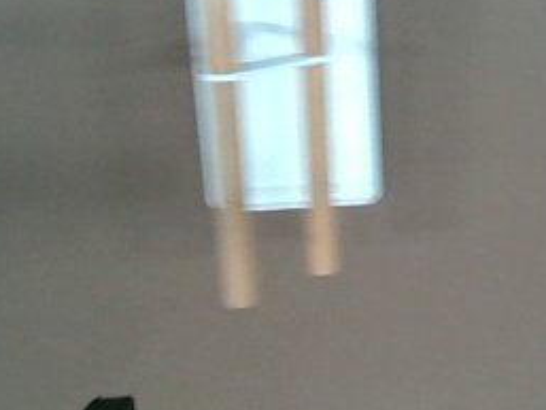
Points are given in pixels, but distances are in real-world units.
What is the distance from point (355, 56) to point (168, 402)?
0.276 meters

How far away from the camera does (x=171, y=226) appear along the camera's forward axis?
1.848 ft

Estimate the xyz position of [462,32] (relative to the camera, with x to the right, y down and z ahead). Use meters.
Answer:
(0.118, -0.108, 0.501)

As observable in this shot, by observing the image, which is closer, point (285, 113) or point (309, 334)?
point (285, 113)

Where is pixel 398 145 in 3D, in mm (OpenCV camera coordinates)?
(81, -38, 532)

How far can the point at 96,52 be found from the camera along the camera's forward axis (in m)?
0.524

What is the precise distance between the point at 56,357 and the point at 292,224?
18.3 cm

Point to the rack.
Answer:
[283, 24]

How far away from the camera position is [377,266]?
0.564 metres

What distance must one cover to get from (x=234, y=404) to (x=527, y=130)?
10.98 inches

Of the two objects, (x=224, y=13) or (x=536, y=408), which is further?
(x=536, y=408)

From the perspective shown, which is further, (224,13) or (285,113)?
(285,113)

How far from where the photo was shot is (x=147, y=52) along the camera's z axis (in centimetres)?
52.2

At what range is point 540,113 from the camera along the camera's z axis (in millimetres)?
517

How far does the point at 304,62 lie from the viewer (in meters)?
0.402

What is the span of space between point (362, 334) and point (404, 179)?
0.383ft

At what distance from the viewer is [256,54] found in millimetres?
507

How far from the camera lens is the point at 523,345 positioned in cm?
58.0
